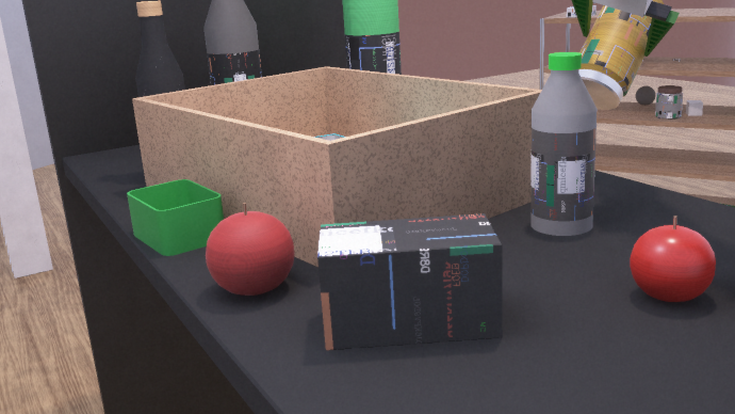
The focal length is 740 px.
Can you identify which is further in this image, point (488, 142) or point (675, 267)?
point (488, 142)

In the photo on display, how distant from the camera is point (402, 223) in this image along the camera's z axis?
56.4cm

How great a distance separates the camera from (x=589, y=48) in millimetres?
907

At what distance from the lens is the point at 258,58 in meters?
1.093

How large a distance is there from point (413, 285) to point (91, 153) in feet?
2.722

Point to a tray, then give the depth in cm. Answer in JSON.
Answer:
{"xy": [177, 222], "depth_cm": 72.9}

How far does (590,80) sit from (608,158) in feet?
5.746

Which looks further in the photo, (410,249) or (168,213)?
(168,213)

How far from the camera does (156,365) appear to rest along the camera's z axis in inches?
52.53

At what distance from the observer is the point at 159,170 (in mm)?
909

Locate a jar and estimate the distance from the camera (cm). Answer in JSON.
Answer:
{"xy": [614, 54], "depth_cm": 88.9}

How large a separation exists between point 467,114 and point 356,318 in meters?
0.282

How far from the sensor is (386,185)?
67.4 cm

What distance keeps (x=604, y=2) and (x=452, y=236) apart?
0.447 metres

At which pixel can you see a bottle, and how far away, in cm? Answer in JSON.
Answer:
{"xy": [371, 11], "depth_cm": 114.1}

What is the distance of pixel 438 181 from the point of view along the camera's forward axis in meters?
0.718

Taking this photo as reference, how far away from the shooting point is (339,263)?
513 mm

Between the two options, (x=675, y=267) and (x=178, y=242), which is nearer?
(x=675, y=267)

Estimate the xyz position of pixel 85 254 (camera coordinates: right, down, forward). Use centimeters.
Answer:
(-46.2, 7.8, 122.4)

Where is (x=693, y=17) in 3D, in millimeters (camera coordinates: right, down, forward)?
(971, -562, 2187)
